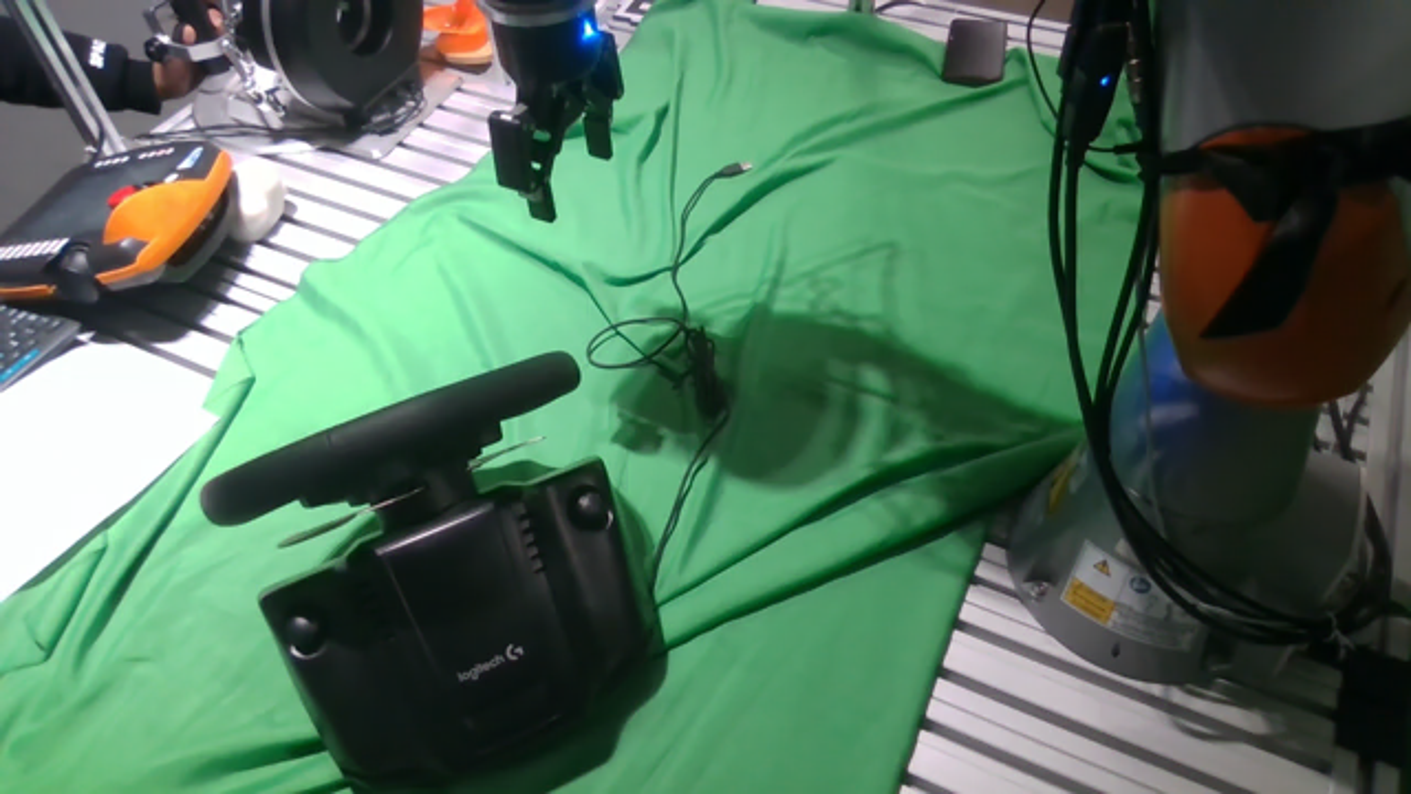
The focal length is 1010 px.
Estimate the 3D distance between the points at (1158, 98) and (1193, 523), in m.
0.295
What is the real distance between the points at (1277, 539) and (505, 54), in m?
0.623
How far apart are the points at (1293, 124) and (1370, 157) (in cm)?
3.6
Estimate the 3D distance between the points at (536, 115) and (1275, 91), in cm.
48.2
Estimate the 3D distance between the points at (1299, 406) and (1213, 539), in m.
0.183
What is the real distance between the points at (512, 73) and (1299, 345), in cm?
53.4
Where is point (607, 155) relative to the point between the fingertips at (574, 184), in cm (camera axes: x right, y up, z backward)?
2.5, 2.9, -2.0
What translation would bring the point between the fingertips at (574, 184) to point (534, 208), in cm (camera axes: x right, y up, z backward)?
-2.6, -2.8, 4.1
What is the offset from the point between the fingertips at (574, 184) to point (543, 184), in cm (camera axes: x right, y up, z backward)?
-1.5, -1.4, 6.5
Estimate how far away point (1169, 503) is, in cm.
66.4
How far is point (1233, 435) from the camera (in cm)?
55.1
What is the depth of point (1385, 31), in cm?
43.9
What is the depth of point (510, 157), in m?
0.745
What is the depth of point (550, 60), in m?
0.717
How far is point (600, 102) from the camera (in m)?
0.805
